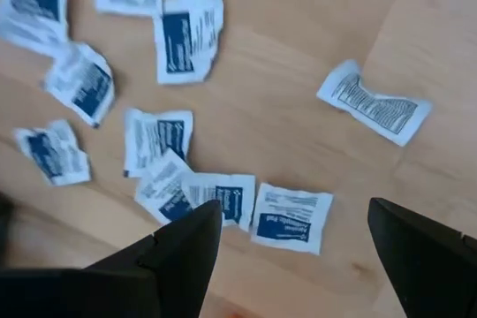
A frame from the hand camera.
Operator: Which sideways nudge to the packet near (393, 115) is the risky one with the white sachet near (291, 211) nearby, left or right from the camera's view? Return JSON.
Robot: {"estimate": "left"}
Operator: A crop window is centered on the white sachet near (291, 211). To re-center it on the packet near (393, 115), which way should it slide, right or left? Return JSON.
Robot: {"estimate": "right"}
